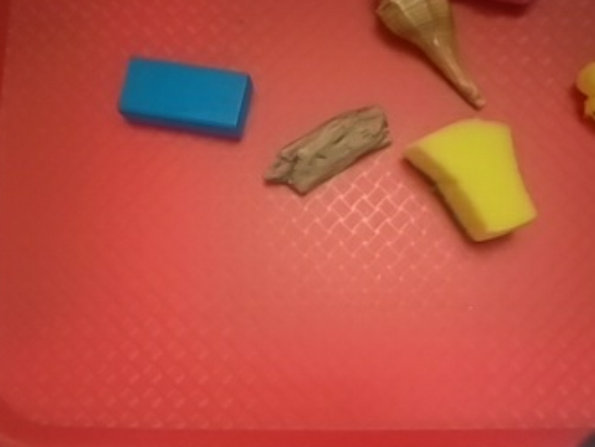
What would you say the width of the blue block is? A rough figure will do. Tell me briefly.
3 centimetres wide.

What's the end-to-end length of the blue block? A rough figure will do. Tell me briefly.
Probably 6 centimetres.

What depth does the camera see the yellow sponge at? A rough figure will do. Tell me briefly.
Close to 26 centimetres.

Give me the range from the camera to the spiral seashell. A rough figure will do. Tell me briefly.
About 28 centimetres from the camera.

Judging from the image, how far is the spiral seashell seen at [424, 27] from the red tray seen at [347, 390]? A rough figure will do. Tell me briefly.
Just about 18 centimetres.

